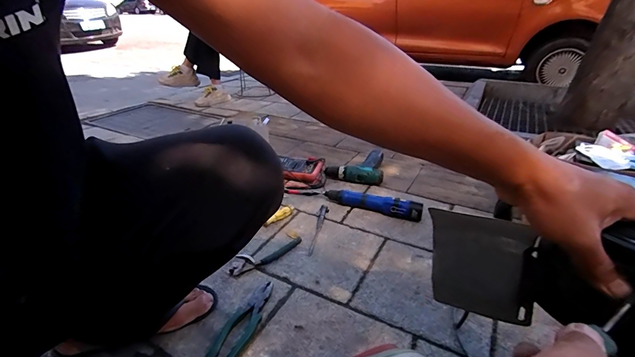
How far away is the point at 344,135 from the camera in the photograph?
1.498 metres

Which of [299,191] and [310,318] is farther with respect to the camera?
[299,191]

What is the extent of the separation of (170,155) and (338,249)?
538 mm

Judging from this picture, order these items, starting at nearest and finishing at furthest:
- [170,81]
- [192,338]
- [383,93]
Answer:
[383,93] < [192,338] < [170,81]

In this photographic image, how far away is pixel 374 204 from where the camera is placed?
3.129ft

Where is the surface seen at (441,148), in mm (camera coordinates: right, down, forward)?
(118, -29, 330)

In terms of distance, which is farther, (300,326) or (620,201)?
(300,326)

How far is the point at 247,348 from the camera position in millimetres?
586

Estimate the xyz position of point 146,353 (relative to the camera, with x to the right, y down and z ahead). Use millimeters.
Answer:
(-289, 294, 565)

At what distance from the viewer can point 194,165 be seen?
36.6 cm

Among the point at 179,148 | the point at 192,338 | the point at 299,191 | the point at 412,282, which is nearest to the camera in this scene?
the point at 179,148

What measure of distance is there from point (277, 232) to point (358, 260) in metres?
0.219

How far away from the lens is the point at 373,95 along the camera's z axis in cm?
29.8

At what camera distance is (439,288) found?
0.490 m

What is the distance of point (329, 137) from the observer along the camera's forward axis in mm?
1547

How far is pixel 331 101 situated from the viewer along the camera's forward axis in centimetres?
30.7

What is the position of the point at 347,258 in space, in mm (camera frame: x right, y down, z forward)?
(69, 184, 792)

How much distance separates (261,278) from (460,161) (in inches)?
20.49

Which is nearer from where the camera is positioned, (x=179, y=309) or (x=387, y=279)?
(x=179, y=309)

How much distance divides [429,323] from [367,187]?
0.515 m

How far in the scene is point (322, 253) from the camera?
808 mm

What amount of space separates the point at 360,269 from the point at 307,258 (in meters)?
0.123

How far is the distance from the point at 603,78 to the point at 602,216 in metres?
1.795
